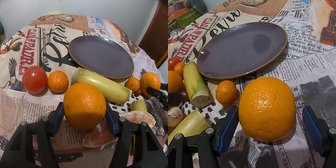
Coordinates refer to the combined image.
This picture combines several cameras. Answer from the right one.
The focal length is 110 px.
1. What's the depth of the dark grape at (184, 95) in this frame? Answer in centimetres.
Somewhere near 18.5 cm.
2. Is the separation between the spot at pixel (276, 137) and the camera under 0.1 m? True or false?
true
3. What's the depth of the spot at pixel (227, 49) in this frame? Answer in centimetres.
24.7 cm.
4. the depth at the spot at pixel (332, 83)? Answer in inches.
That's 5.5 in.
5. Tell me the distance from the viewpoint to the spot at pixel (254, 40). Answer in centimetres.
24.0 cm from the camera.
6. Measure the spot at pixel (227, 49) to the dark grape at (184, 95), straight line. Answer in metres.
Around 0.133 m, point to point.
